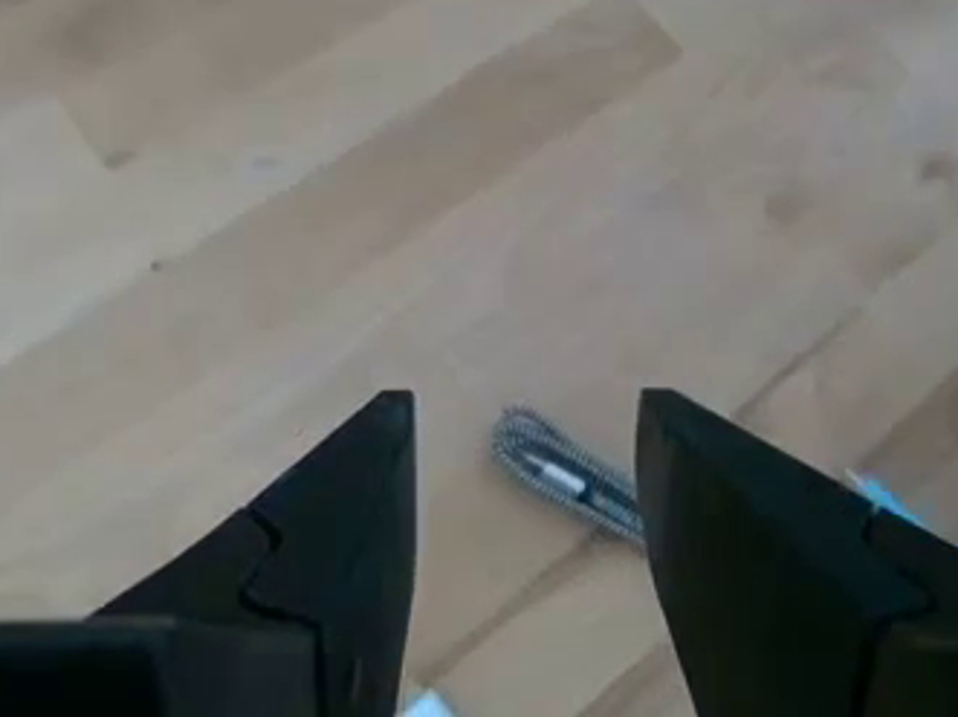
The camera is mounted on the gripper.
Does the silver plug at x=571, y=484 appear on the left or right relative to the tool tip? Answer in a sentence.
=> To line up with the silver plug at x=571, y=484, the gripper must shift right.
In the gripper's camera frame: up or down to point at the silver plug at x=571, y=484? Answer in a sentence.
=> For the jaws to point directly at the silver plug at x=571, y=484, the camera frame direction is down.
